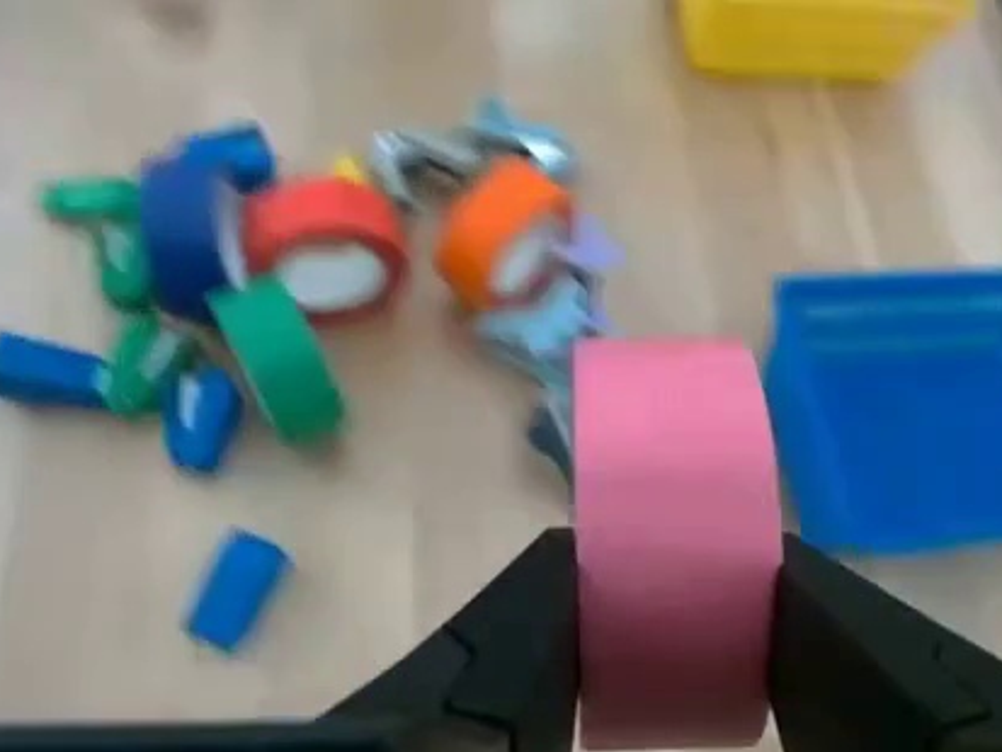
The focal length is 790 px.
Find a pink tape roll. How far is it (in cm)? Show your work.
Position in the image: (673, 440)
Edges: (678, 343), (678, 745)
Span in the image = 745 - 343 = 402 px
True span ~ 5.4 cm
Depth = focal length * true span / span in the image = 790 * 5.4 / 402 = 10.6 cm
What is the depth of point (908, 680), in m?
0.065
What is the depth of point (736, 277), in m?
0.383
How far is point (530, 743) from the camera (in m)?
0.068
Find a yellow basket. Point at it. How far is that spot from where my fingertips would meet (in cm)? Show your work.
Where the fingertips would meet: at (680, 569), depth ~ 10.9 cm
Yellow basket: at (755, 37), depth ~ 40.9 cm
Ahead = object depth - fingertip depth = 40.9 - 10.9 = 30.0 cm
Right of the fingertips ~ 6.8 cm
Down from the fingertips ~ -22.5 cm
Straight-line distance = sqrt(ahead**2 + right**2 + down**2) = sqrt(30.0**2 + 6.8**2 + (-22.5)**2) = 38.1 cm
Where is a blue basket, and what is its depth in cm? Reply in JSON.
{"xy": [971, 435], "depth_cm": 36.7}
